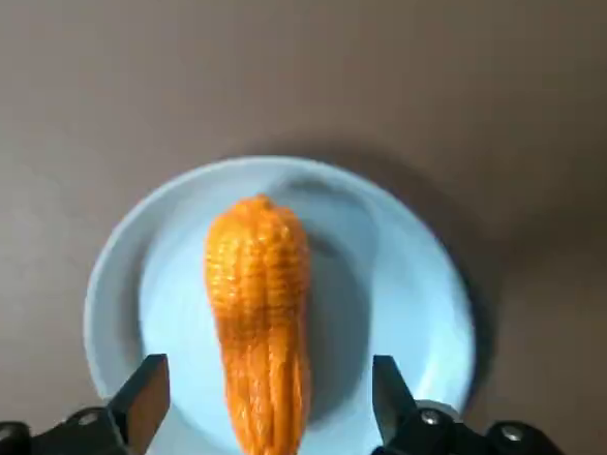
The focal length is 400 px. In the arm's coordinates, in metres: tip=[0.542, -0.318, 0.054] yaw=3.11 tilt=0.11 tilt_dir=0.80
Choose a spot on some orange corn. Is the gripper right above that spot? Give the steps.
Orange corn: at (261, 326)
Where the gripper would land: (275, 355)
Gap right in the picture ≈ -0.004 m
Gap up in the picture ≈ 0.013 m
Picture right, in the arm's axes = (cos(yaw), sin(yaw)) = (cos(3.11), sin(3.11)) = (-1.000, 0.032)
Picture up, in the arm's axes = (-sin(yaw), cos(yaw)) = (-0.032, -1.000)
Move = gap right · picture right + gap up · picture up = -0.004 · (-1.000, 0.032) + 0.013 · (-0.032, -1.000) = (0.004, -0.013) m
Goal = tip + move = (0.542, -0.318) + (0.004, -0.013) = (0.546, -0.331) m
Distance to move = √(0.004² + (-0.013)²) = 0.014 m
Lined up (within 0.02 m)? 0.014 < 0.02, so yes
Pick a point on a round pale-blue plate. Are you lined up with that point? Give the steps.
Round pale-blue plate: at (406, 304)
Where the gripper would land: (275, 355)
Gap right in the picture ≈ 0.059 m
Gap up in the picture ≈ 0.008 m
Picture right, in the arm's axes = (cos(yaw), sin(yaw)) = (cos(3.11), sin(3.11)) = (-1.000, 0.032)
Picture up, in the arm's axes = (-sin(yaw), cos(yaw)) = (-0.032, -1.000)
Move = gap right · picture right + gap up · picture up = 0.059 · (-1.000, 0.032) + 0.008 · (-0.032, -1.000) = (-0.059, -0.006) m
Goal = tip + move = (0.542, -0.318) + (-0.059, -0.006) = (0.483, -0.324) m
Distance to move = √((-0.059)² + (-0.006)²) = 0.059 m
Lined up (within 0.02 m)? 0.059 ≥ 0.02, so no
